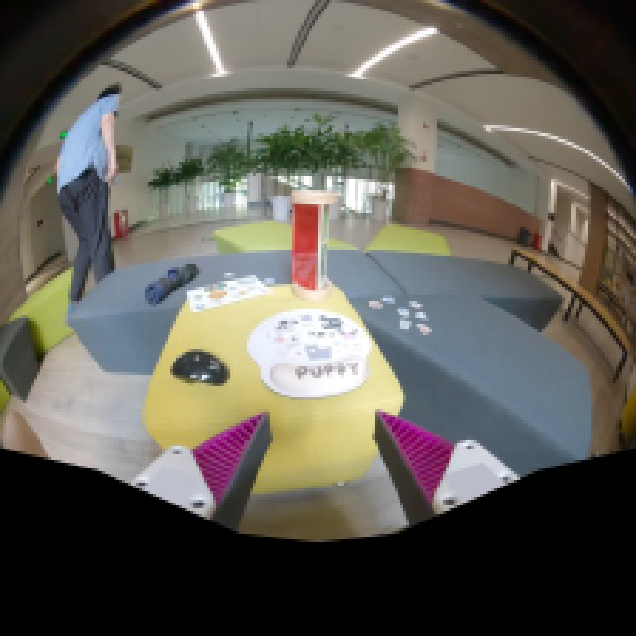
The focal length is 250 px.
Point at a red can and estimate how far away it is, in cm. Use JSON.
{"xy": [308, 242], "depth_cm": 53.2}
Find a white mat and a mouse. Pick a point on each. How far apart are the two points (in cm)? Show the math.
White mat: pixel (308, 350), depth ≈ 42.2 cm
Mouse: pixel (200, 367), depth ≈ 34.6 cm
Gap across the image ≈ 16.5 cm
Depth gap = 42.2 - 34.6 = 7.6 cm
Total distance = √(gap across the image² + depth gap²) = √(16.5² + 7.6²) = 18.2 cm
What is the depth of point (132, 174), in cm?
377.3
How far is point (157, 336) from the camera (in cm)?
72.5
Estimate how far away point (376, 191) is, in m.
4.34
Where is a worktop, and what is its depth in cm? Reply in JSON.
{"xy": [222, 407], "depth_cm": 31.5}
